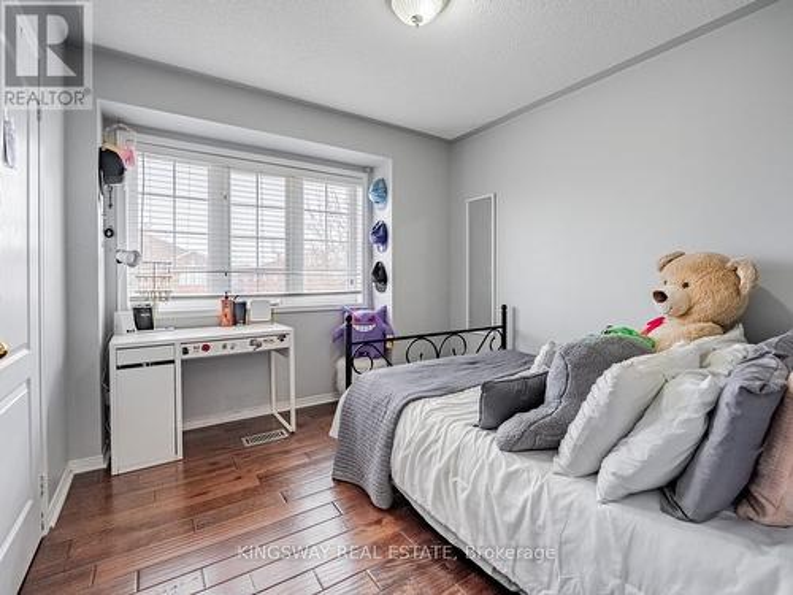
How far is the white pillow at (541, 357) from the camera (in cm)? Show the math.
Edge pixels: (552, 341), (537, 373)
Physical size ≈ 17.0 cm
Apparent size = √((552 − 537)² + (373 − 341)²) = 35 px
Focal length ≈ 380 px
Depth = focal length × physical size / apparent size = 380 × 17.0 / 35 = 184.6 cm
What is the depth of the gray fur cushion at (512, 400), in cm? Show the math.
Edge pixels: (478, 409), (544, 395)
Physical size ≈ 27.9 cm
Apparent size = √((544 − 478)² + (409 − 395)²) = 67 px
Depth = focal length × physical size / apparent size = 380 × 27.9 / 67 = 158.2 cm
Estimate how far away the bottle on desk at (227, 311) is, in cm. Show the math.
Edge pixels: (227, 292), (227, 326)
Physical size ≈ 27.8 cm
Apparent size = 326 − 292 = 34 px
Depth = focal length × physical size / apparent size = 380 × 27.8 / 34 = 310.7 cm
